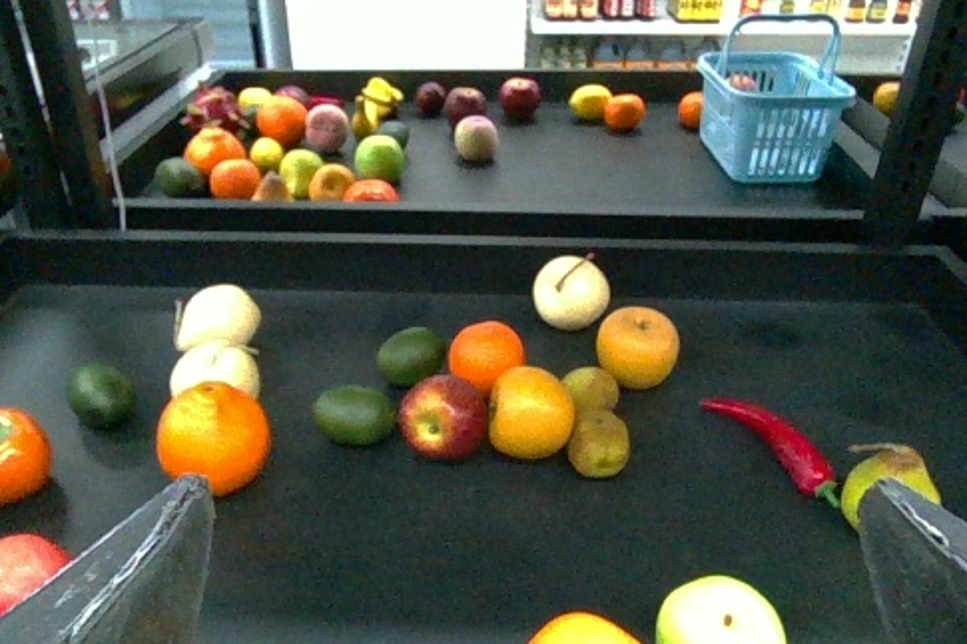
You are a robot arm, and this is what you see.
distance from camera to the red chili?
74.5 cm.
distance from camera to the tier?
60.8 cm.
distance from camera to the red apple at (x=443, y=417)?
70.9 cm.
